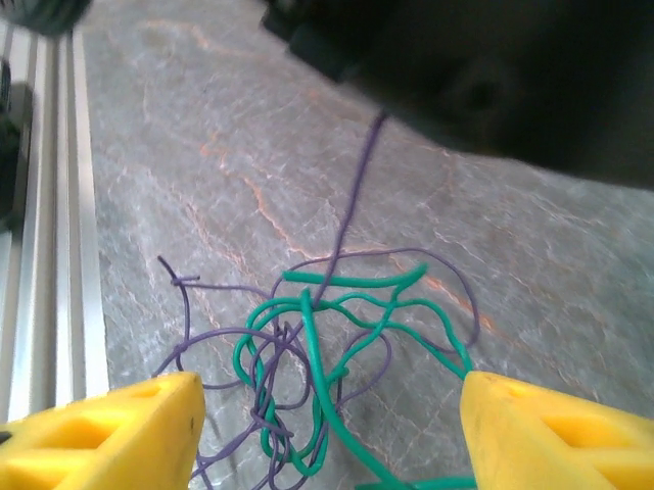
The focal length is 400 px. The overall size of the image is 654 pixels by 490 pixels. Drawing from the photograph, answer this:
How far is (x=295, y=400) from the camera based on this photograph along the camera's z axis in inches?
7.51

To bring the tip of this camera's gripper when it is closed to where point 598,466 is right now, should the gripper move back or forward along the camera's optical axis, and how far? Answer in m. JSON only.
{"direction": "back", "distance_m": 0.036}

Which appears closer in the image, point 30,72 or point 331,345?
point 331,345

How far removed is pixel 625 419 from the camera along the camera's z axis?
6.9 cm

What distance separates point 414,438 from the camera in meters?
0.175

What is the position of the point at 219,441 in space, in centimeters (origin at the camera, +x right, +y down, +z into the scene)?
(-5.2, 9.3, 18.4)

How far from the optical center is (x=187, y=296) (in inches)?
9.12

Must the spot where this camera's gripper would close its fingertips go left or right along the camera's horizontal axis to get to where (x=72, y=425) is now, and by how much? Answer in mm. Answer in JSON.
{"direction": "left", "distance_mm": 47}

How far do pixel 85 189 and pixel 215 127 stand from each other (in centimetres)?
10.8

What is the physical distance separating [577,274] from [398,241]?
0.319 ft

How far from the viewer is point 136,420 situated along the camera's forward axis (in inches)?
2.72

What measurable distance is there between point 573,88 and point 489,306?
18.1 centimetres

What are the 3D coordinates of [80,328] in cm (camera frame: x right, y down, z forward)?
(-14.3, 4.9, 22.6)

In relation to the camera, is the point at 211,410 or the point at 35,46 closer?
the point at 211,410

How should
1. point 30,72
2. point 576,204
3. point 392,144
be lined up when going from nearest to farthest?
1. point 576,204
2. point 392,144
3. point 30,72

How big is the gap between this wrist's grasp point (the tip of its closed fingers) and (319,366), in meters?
0.105

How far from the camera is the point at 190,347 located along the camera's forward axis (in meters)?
0.213

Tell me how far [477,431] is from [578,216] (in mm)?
192

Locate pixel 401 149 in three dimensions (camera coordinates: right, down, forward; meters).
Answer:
(0.050, -0.065, 0.283)

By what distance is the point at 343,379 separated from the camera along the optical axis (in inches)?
7.64

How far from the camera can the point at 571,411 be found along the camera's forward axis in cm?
7.1

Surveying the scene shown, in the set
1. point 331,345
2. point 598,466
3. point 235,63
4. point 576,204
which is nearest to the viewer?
point 598,466

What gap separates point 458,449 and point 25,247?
29.5 cm

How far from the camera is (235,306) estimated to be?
0.224m

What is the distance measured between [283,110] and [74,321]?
21.2cm

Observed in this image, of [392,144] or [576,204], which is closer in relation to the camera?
[576,204]

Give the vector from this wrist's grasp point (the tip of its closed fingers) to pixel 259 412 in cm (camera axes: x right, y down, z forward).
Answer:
(-3.4, 4.4, 9.0)
